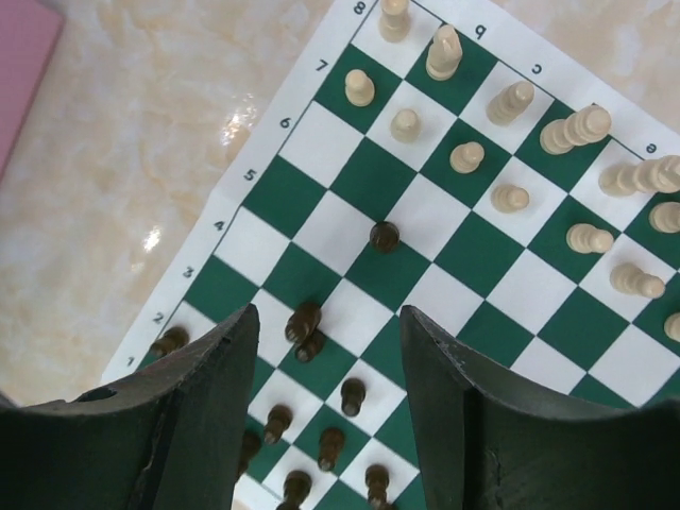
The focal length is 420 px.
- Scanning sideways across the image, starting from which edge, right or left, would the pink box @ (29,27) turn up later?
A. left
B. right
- B
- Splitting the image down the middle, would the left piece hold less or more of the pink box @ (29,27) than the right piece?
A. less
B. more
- B
